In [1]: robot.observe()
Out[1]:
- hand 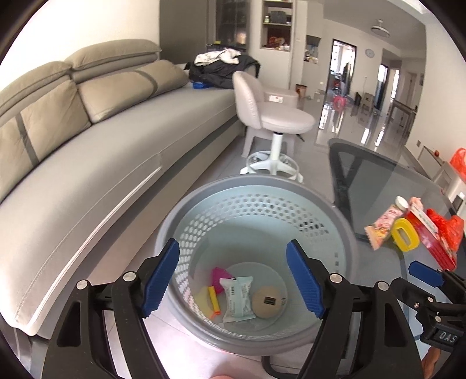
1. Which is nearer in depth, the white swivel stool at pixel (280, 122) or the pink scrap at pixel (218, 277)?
The pink scrap
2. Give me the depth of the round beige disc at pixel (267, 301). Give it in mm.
334mm
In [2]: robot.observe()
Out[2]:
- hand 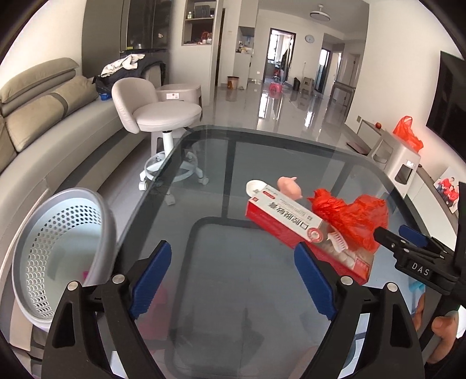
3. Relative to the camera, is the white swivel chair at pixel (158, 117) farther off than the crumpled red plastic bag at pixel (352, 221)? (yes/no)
Yes
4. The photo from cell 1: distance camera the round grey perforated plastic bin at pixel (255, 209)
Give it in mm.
334mm
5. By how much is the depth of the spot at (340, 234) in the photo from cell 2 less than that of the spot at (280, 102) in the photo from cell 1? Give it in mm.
722mm
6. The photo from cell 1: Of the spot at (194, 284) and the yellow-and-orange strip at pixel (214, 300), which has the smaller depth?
The spot at (194, 284)
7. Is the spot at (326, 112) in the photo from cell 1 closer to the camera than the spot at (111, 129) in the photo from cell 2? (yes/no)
No
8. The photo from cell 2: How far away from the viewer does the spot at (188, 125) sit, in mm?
672mm
